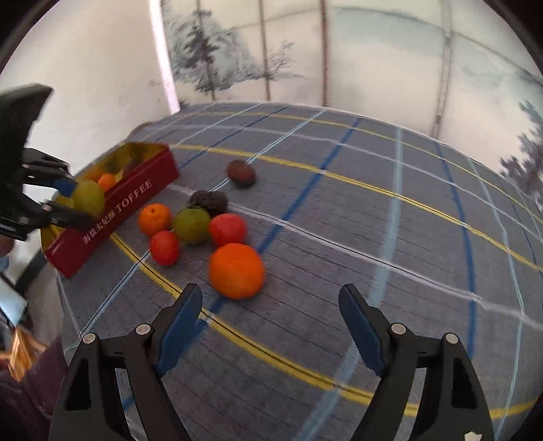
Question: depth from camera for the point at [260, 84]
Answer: 1059 millimeters

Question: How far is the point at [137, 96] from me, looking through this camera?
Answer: 1242 millimeters

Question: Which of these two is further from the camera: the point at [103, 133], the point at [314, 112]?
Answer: the point at [103, 133]

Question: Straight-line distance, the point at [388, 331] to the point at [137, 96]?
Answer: 2056 millimeters

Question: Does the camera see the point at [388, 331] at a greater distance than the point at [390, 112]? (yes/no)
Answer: no

